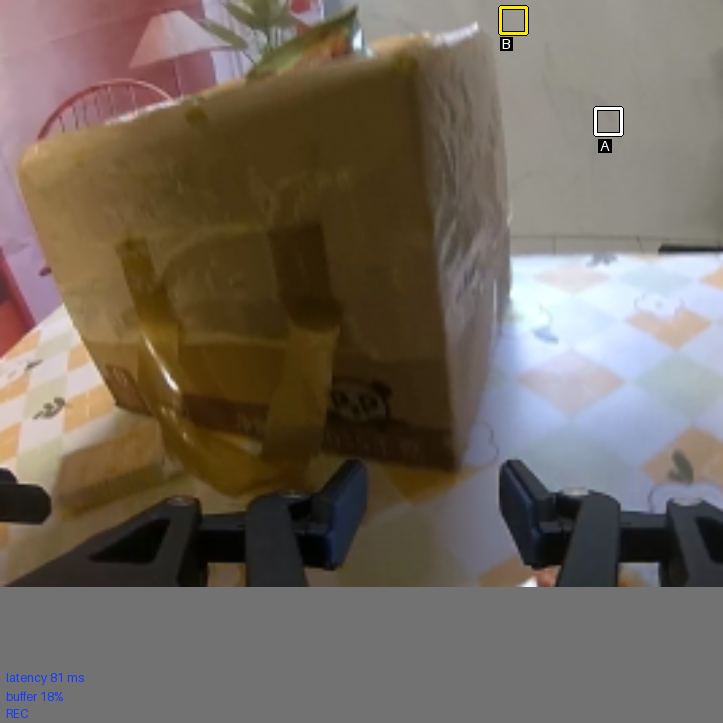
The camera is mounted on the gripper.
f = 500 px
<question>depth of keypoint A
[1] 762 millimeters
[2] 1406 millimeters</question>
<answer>2</answer>
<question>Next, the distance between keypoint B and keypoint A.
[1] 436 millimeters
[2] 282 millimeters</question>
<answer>1</answer>
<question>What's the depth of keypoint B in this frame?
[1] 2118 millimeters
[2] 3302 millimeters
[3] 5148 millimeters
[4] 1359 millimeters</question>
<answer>4</answer>
